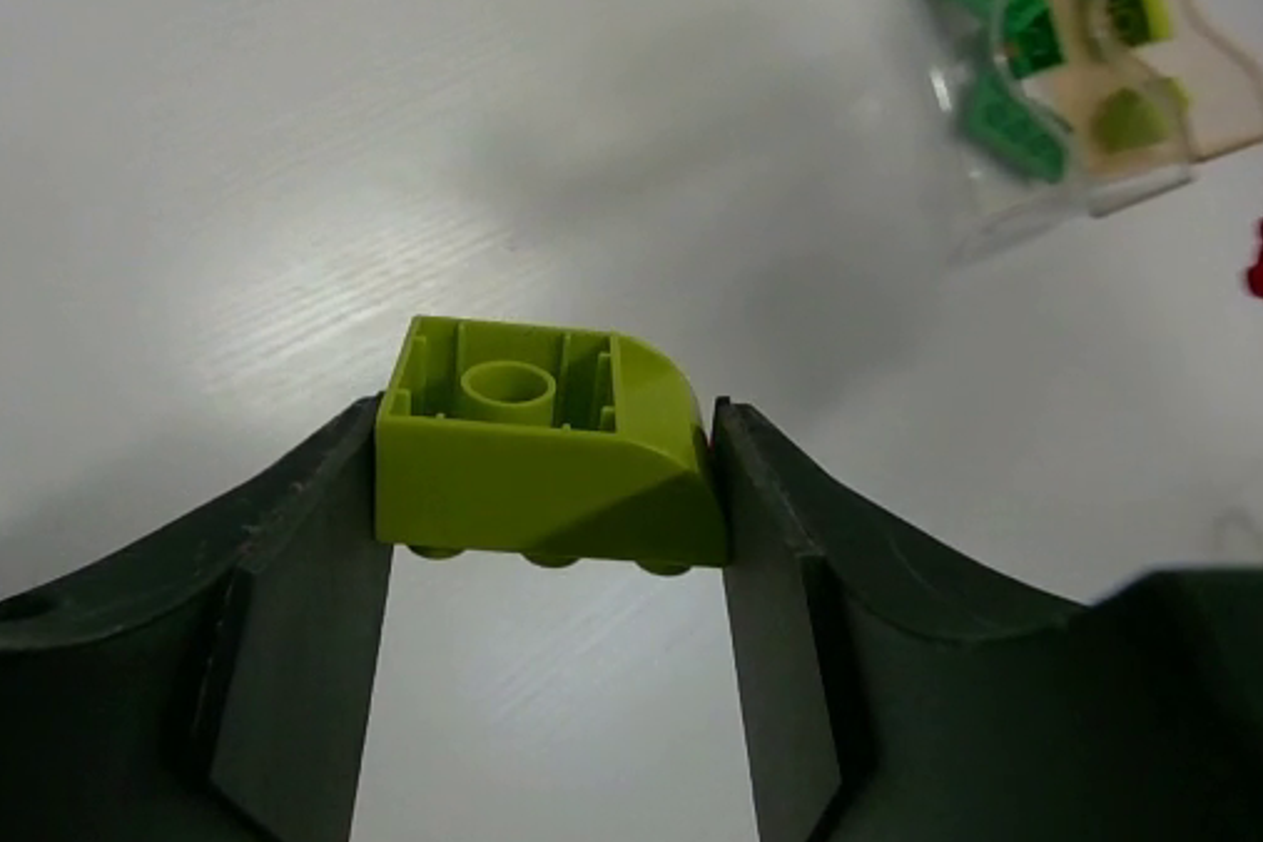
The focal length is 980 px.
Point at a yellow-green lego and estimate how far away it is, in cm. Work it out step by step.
Position in the image: (549, 444)
Edge pixels: (376, 430), (706, 459)
Apparent span = sqrt((706 - 376)^2 + (459 - 430)^2) = 331 px
Physical span: about 4.3 cm
Distance from the camera = focal length * physical span / apparent span = 980 * 4.3 / 331 = 12.7 cm
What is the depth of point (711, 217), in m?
0.40
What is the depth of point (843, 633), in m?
0.07
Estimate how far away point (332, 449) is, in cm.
12.1
